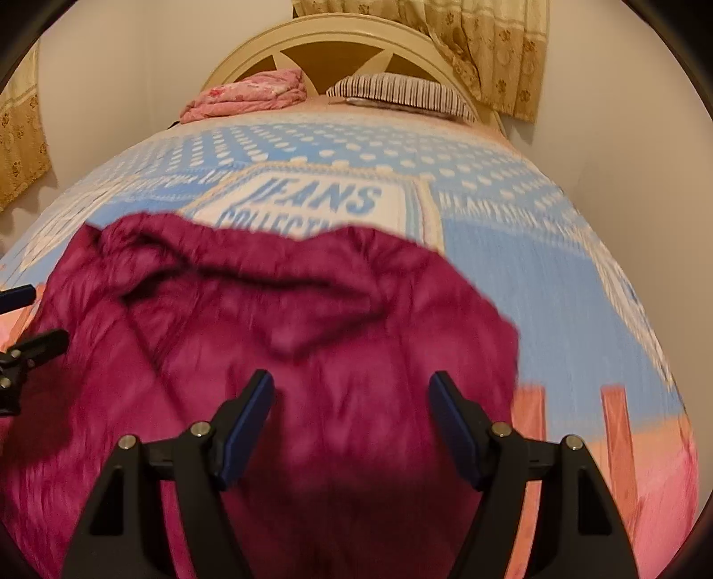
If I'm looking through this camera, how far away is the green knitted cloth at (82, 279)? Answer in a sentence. I can't answer that: there isn't a green knitted cloth in the photo.
